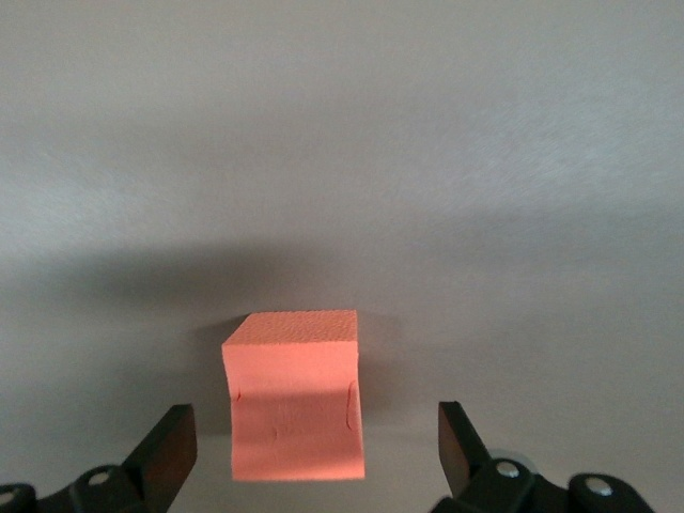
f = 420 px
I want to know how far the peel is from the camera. not in the image
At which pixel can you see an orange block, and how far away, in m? <296, 412>, 0.182 meters
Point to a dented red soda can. can't see any dented red soda can
